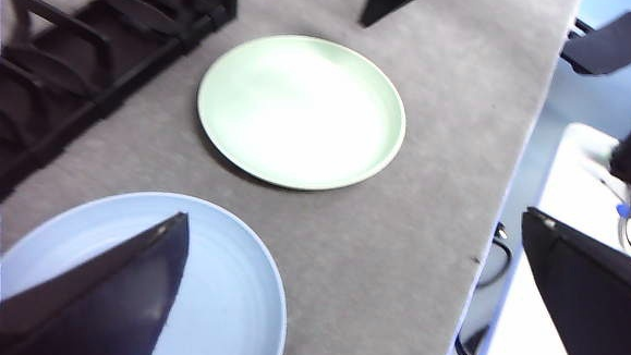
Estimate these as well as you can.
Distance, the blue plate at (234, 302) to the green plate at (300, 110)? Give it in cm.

20.5 centimeters

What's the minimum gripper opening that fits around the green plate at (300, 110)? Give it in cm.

20.9 centimeters

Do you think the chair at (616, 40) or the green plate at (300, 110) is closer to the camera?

the green plate

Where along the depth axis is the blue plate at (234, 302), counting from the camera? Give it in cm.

36.8 centimeters

